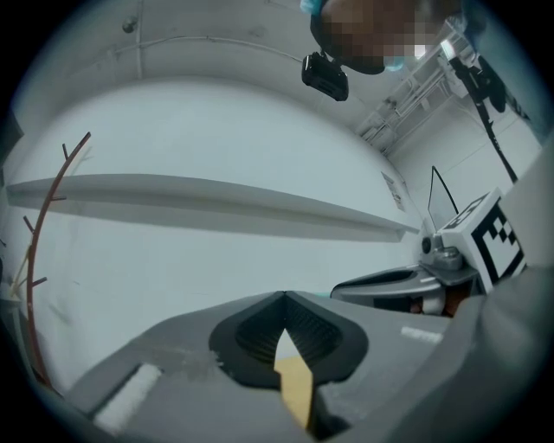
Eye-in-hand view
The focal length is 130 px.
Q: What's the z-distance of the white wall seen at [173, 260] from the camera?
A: It's 0.427m away.
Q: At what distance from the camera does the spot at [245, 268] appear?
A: The depth is 0.527m.
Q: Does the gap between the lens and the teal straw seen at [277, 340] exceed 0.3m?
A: The camera can't see the teal straw from here.
